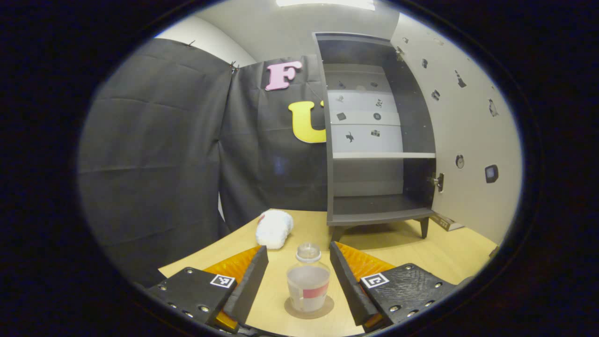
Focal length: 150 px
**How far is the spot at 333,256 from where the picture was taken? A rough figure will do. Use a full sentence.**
In this image, the depth of the spot at 333,256 is roughly 125 mm.

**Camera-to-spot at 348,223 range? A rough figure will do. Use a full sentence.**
From the lens, the spot at 348,223 is about 372 mm away.

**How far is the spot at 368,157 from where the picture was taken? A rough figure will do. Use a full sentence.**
The spot at 368,157 has a depth from the camera of 391 mm.

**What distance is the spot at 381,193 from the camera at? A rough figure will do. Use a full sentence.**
From the lens, the spot at 381,193 is about 622 mm away.

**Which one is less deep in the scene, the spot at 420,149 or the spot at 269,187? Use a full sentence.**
Of the spot at 269,187 and the spot at 420,149, the one nearer the lens is the spot at 420,149.

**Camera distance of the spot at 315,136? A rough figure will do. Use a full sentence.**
The spot at 315,136 sits 874 mm from the camera.

